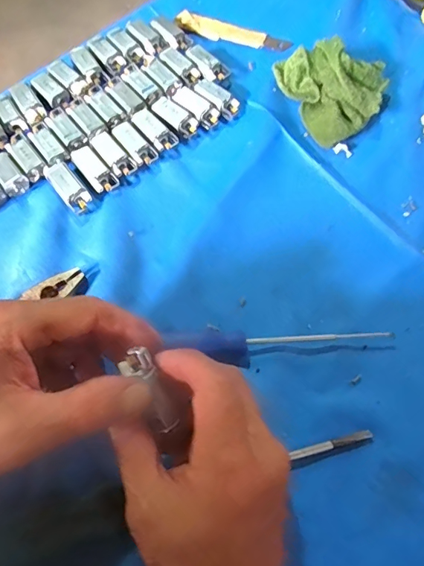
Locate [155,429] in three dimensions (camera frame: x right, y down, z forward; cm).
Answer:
(-3.1, 7.9, 23.8)

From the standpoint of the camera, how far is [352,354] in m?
0.308

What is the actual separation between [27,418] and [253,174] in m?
0.252

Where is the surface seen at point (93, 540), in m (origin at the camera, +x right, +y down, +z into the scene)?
(-0.068, 0.147, 0.252)

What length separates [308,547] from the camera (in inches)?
10.22

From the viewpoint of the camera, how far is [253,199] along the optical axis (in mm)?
356

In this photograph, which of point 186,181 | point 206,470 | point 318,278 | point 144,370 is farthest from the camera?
point 186,181

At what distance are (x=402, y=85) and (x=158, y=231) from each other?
264 millimetres

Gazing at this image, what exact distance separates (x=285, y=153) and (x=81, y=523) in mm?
304

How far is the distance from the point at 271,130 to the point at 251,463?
0.906 feet

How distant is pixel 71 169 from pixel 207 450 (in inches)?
10.62

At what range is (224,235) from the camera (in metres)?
0.345

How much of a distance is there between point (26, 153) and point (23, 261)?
3.83 inches

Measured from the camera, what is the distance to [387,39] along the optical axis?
1.414 ft

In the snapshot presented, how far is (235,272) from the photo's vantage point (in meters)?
0.334

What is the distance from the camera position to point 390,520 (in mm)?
268

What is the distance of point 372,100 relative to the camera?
1.208 ft

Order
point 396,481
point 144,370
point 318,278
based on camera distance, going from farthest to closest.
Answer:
point 318,278
point 396,481
point 144,370

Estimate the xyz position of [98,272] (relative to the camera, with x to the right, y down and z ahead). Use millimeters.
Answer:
(-84, -8, 328)

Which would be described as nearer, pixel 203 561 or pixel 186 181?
pixel 203 561

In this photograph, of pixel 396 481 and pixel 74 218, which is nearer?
pixel 396 481

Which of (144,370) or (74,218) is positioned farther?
(74,218)

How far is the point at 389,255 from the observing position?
0.339 m
